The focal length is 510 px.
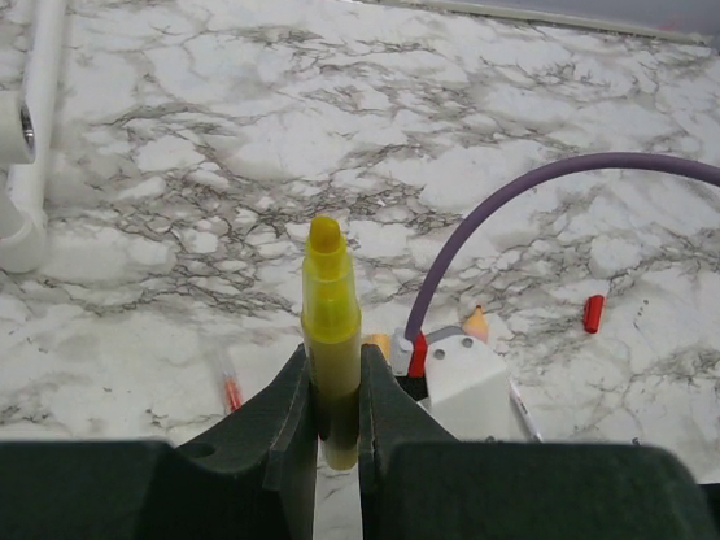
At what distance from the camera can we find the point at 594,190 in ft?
1.938

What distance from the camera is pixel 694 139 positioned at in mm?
693

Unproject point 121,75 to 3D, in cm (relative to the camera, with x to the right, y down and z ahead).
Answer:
(-23.1, -18.7, 49.8)

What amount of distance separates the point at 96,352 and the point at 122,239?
9.7 centimetres

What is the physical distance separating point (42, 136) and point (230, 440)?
441 millimetres

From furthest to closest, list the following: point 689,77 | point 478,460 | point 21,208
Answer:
point 689,77, point 21,208, point 478,460

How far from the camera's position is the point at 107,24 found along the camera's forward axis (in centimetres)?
52.5

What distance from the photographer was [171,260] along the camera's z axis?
1.377 feet

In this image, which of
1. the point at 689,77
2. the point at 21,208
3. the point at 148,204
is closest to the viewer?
the point at 21,208

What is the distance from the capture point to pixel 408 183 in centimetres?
52.3

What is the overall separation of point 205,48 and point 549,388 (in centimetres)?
48.4

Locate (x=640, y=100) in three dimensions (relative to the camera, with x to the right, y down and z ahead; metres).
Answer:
(0.388, -0.234, 0.703)

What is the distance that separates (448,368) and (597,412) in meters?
0.267

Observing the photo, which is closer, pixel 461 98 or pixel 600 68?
pixel 461 98

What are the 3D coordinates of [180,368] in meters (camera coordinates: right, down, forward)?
(-0.134, 0.074, 0.380)

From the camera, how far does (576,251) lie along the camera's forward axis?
0.538m

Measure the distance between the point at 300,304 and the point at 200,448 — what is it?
0.356 meters

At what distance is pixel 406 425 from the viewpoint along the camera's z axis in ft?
0.280

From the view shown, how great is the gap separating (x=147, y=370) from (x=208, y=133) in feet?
0.776

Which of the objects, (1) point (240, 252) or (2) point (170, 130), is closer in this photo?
(1) point (240, 252)

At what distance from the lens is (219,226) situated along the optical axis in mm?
446

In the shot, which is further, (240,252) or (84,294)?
(240,252)

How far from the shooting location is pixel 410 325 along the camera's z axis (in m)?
0.250
